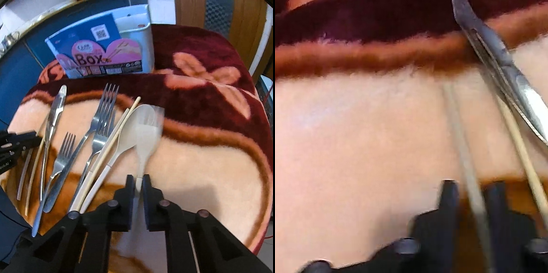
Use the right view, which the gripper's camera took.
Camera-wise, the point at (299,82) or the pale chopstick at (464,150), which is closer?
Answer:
pale chopstick at (464,150)
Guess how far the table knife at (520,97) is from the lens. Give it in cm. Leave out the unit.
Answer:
12.6
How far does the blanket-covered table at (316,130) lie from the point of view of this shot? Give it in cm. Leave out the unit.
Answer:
14.7
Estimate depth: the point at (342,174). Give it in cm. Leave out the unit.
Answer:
13.8
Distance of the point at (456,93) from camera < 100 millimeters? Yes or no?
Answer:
no
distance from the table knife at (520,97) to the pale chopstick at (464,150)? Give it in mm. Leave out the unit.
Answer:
35
